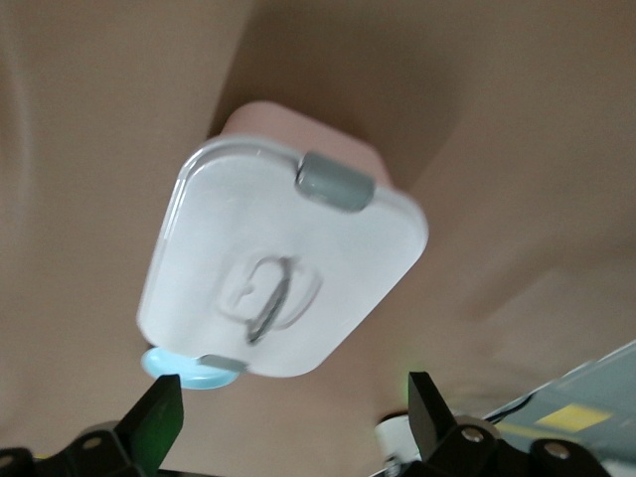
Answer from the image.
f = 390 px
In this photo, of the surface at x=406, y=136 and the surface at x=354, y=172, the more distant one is the surface at x=406, y=136.
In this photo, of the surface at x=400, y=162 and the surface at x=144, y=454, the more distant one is the surface at x=400, y=162.
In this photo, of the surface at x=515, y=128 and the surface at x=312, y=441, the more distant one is the surface at x=312, y=441.
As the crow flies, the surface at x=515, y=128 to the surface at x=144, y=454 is 48 cm.
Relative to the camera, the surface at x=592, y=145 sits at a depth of 47 cm.
